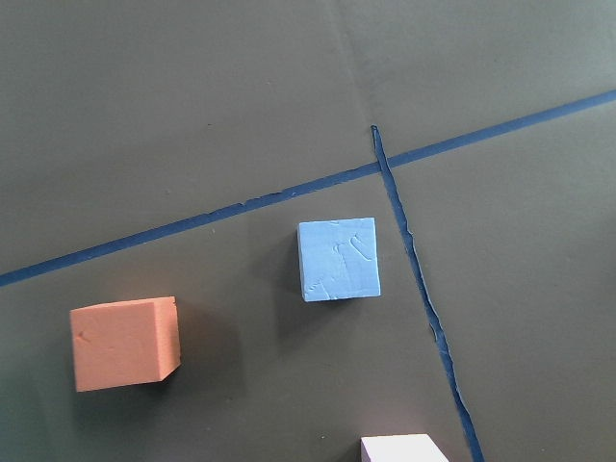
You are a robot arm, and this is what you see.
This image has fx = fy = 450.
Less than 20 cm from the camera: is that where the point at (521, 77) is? Nope
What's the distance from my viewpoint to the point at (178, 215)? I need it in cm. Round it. 39
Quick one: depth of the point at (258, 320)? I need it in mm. 388
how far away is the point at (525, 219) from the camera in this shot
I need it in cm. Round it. 40
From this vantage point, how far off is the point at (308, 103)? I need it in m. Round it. 0.40
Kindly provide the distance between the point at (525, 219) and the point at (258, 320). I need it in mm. 254
